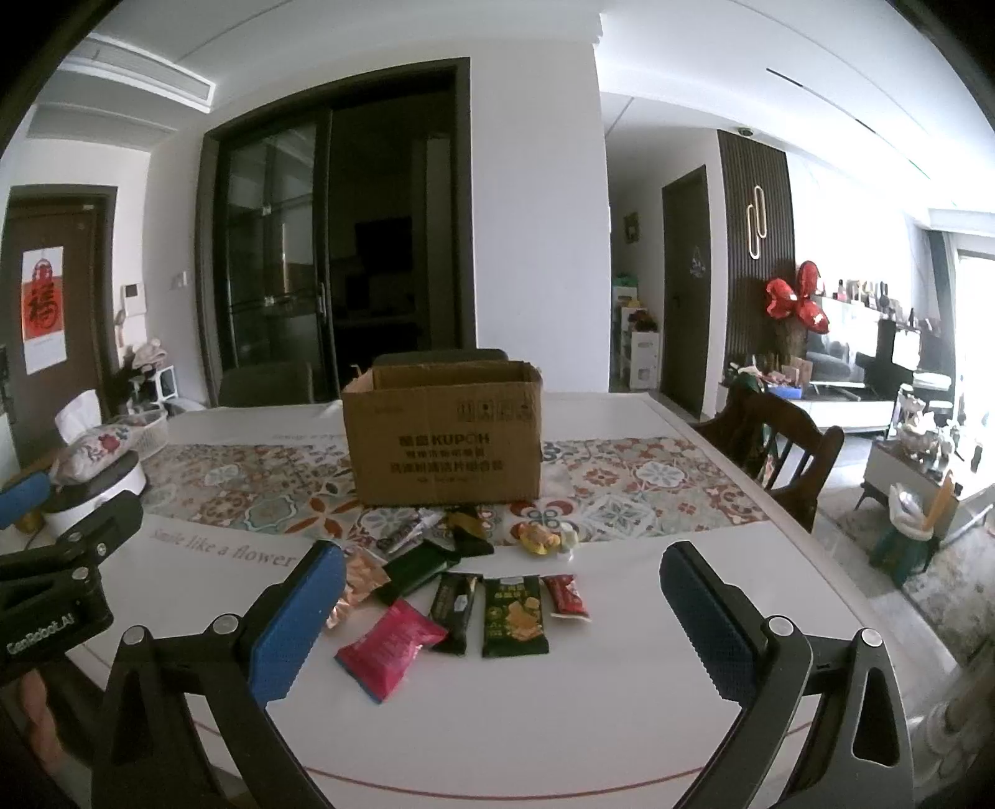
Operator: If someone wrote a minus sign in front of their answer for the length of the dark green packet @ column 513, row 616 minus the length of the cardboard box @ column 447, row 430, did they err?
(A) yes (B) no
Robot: B
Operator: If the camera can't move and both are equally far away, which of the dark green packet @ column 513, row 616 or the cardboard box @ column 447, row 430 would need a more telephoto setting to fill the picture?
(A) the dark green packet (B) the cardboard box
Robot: A
